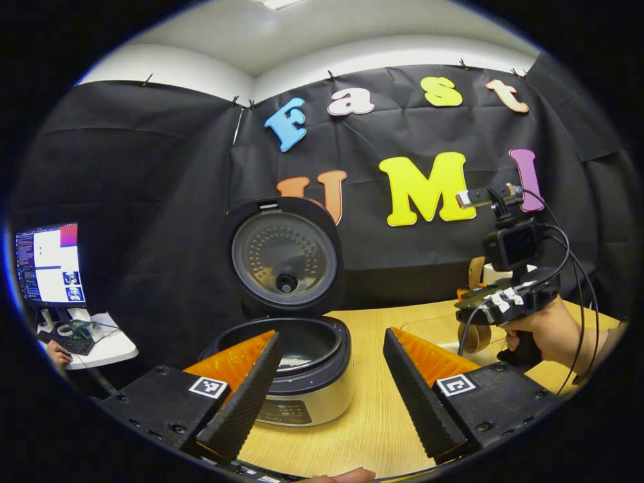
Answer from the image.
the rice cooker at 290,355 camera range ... 34 centimetres
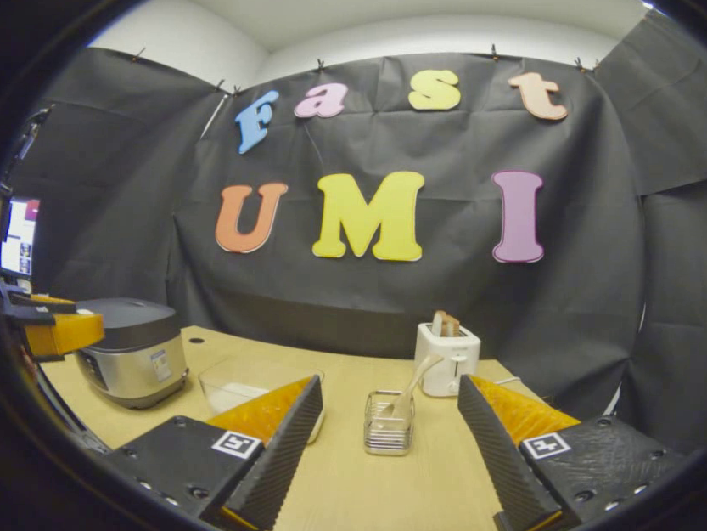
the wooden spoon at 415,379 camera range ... 41 centimetres
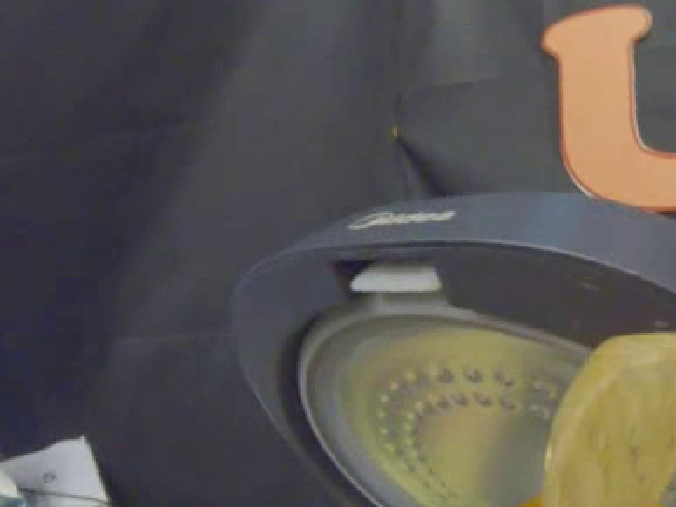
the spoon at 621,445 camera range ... 8 centimetres
